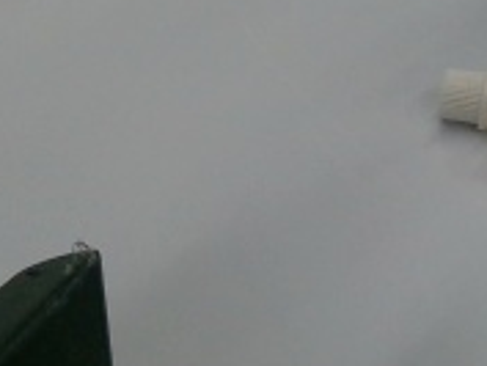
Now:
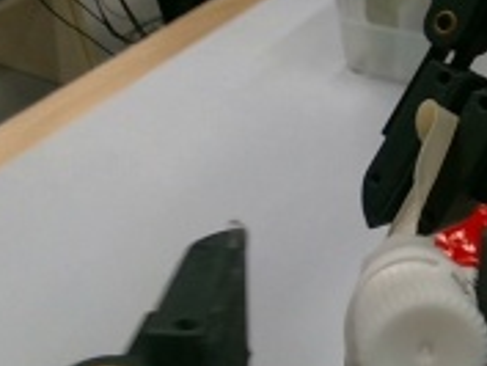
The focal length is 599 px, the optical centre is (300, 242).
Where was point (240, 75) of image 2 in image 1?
out of view
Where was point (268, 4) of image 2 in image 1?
out of view
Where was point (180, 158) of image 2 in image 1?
out of view
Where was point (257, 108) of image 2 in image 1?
out of view
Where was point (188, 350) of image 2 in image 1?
on the gripper
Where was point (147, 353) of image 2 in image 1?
on the gripper
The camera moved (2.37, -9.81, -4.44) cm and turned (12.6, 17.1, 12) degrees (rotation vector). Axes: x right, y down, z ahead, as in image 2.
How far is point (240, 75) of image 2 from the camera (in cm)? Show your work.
Same point in image 1: out of view, so can't triangulate
Depth by eye ≈ 52.9 cm
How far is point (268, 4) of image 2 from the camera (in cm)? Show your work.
Same point in image 1: out of view, so can't triangulate
Depth by eye ≈ 63.8 cm
